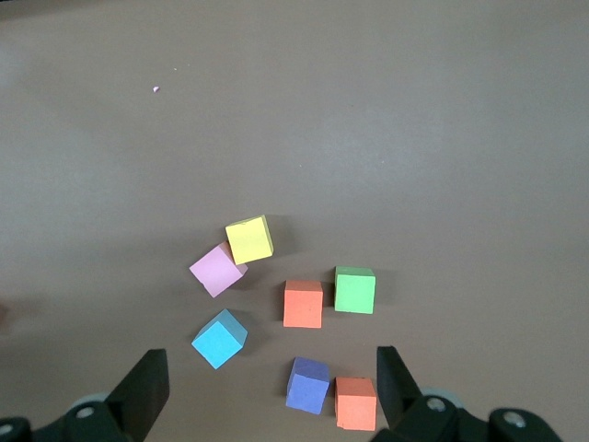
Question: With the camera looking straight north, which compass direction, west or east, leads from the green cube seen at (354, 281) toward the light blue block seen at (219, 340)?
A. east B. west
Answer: B

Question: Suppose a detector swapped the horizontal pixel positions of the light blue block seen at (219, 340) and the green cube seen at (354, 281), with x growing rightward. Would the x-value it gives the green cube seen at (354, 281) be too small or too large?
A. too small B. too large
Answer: A

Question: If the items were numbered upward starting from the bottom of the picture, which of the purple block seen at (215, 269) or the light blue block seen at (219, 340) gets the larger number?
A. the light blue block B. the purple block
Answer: B

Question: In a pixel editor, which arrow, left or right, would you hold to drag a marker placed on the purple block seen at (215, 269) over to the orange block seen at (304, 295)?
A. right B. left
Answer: A

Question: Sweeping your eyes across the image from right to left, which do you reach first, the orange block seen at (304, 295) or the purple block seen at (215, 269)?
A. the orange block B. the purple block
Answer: A

